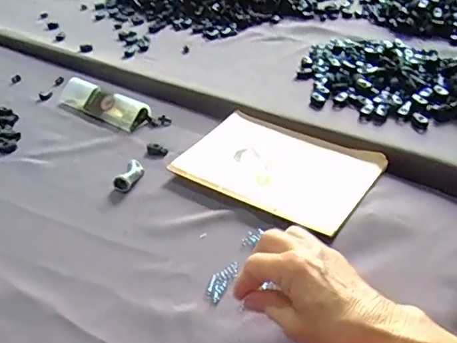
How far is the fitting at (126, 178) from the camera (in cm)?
55.4
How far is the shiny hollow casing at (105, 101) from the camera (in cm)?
68.7
